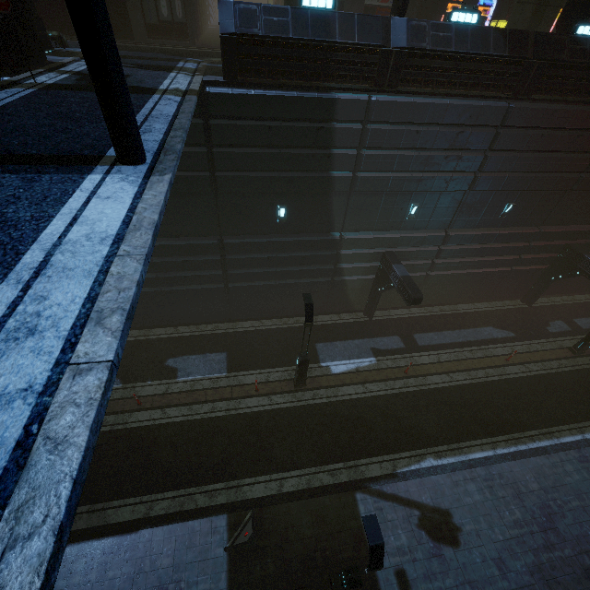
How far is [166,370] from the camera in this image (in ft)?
50.7

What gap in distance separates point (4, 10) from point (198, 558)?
16668 mm

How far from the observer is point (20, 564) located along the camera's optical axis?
4.28 feet

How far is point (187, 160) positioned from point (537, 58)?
14.3 metres

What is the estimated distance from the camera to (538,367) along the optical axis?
17.3m

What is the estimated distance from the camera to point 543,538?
11391 millimetres

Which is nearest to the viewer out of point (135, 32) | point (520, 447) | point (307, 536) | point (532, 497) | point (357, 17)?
point (357, 17)

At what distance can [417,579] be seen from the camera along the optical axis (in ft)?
33.8

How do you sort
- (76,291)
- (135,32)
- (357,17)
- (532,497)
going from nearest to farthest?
(76,291) < (357,17) < (532,497) < (135,32)

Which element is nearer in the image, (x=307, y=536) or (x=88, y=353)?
(x=88, y=353)

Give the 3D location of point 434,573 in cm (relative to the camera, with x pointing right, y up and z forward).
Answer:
(495, -987, 1045)

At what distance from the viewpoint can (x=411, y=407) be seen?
14891 mm

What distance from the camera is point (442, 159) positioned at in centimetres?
1298

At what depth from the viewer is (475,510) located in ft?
39.1

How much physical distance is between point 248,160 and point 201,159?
1.79m

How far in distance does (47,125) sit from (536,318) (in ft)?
86.1

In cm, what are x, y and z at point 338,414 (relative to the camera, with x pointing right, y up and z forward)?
(214, -582, 1439)

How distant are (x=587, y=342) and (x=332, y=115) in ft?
64.1

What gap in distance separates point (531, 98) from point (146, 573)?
23.1m

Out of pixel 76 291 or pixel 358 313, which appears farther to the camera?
pixel 358 313

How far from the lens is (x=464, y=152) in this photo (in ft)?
42.7

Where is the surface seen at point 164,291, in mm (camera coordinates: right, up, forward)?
(-6854, 170, 15500)
